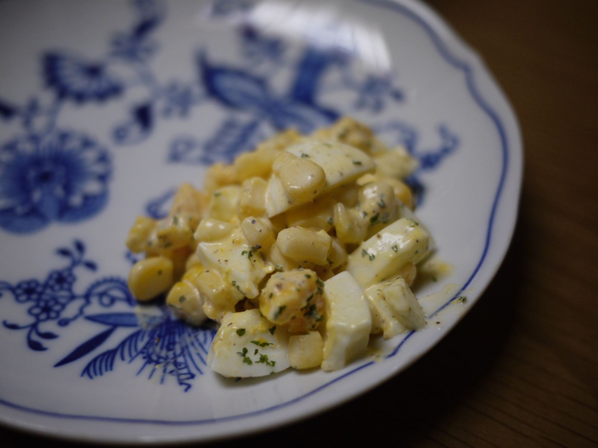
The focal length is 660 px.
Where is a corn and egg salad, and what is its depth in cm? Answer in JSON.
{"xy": [291, 251], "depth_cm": 14.4}
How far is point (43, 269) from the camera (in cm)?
16.9
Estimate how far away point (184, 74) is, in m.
0.21
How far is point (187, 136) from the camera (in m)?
0.20
